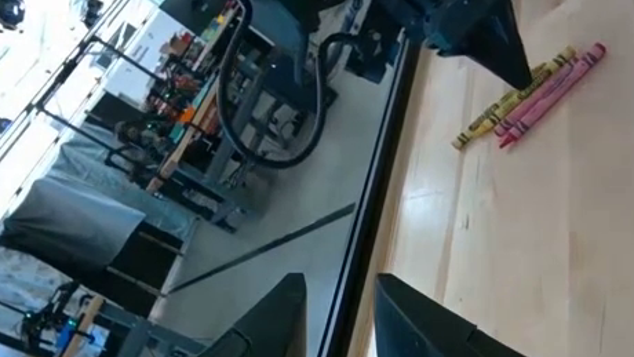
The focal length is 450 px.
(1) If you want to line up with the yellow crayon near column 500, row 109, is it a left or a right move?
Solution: right
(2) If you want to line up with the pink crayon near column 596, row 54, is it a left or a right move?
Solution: right
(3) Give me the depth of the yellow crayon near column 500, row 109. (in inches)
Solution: 14.3 inches
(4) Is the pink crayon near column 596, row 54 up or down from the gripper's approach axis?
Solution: up
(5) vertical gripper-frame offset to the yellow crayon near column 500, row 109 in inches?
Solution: up: 0.6 inches
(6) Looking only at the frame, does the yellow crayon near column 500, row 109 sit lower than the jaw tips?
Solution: no
